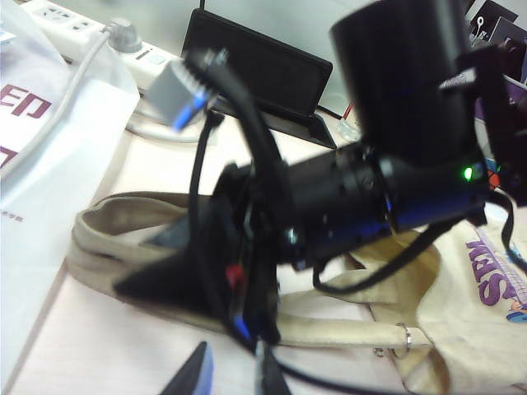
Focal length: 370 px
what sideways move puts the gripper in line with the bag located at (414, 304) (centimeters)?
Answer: 12.2 centimeters to the right
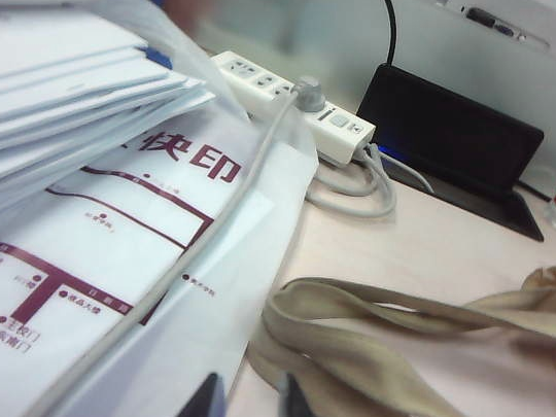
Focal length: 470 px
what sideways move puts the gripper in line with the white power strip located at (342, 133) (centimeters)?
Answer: 5.1 centimeters to the right
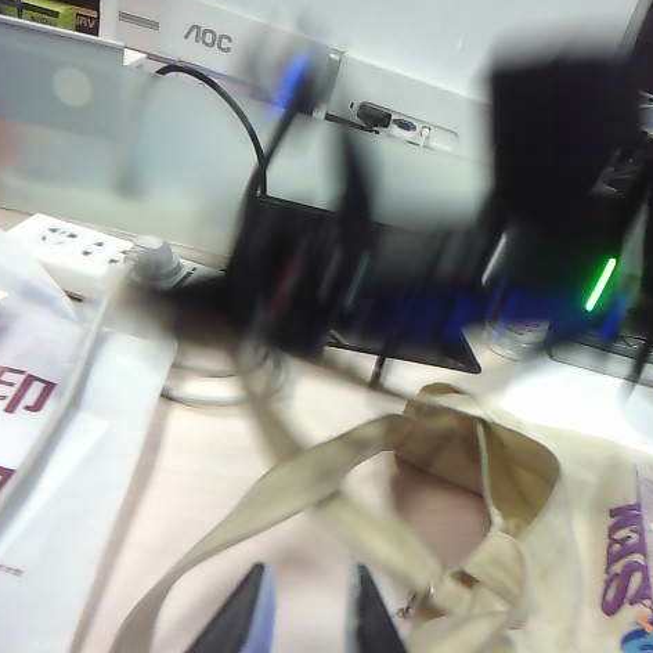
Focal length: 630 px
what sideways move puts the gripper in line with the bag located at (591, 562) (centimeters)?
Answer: 14.7 centimeters to the right
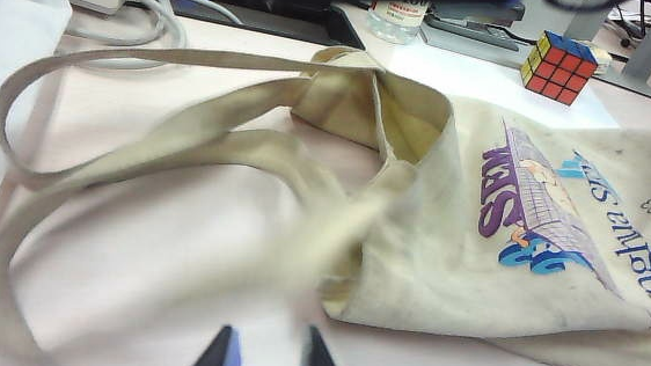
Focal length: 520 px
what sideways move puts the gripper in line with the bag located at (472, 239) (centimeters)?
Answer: 10.3 centimeters to the right
